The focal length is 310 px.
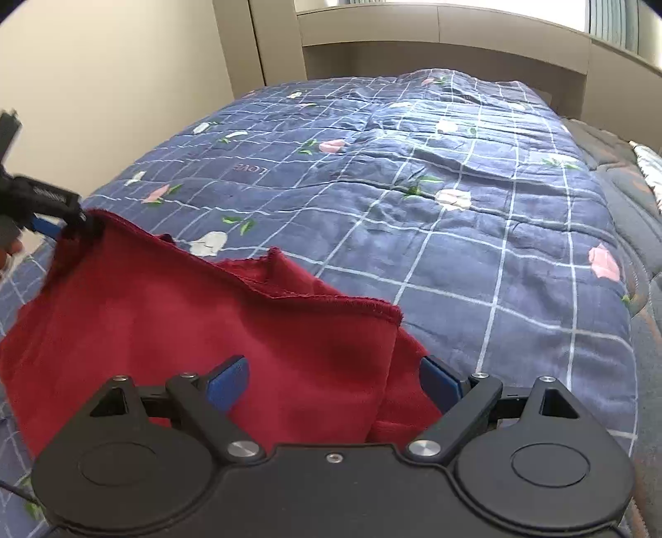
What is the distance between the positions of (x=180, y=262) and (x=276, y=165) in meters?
0.267

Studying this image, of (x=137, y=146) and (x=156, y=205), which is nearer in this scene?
(x=156, y=205)

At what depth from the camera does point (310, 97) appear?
730mm

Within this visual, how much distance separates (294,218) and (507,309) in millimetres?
216

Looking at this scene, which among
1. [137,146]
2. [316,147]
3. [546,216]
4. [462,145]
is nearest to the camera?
[546,216]

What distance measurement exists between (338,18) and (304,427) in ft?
5.318

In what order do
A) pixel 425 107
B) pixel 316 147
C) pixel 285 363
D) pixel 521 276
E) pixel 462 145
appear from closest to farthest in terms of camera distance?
pixel 285 363, pixel 521 276, pixel 462 145, pixel 316 147, pixel 425 107

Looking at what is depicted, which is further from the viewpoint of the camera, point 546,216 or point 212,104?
point 212,104

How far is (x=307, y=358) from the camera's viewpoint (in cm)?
18.0

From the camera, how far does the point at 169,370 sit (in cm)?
17.4

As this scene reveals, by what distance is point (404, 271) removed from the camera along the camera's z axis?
23.9 cm

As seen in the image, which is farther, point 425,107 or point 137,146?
point 137,146

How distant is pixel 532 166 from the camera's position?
13.08 inches

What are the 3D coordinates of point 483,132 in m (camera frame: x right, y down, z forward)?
(0.245, -0.253, 0.427)

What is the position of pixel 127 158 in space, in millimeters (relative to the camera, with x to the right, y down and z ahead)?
(-1018, -618, 1167)

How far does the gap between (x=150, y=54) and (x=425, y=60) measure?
1.480 metres

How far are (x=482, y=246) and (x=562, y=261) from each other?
78 mm

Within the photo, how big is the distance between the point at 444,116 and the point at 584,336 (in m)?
0.487

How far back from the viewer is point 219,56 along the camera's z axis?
1388 mm

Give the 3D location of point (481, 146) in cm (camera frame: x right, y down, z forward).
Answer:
(21.6, -20.4, 38.8)

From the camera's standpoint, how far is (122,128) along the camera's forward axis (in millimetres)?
1078

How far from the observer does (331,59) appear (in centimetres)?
147.1

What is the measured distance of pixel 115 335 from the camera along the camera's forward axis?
20.2cm
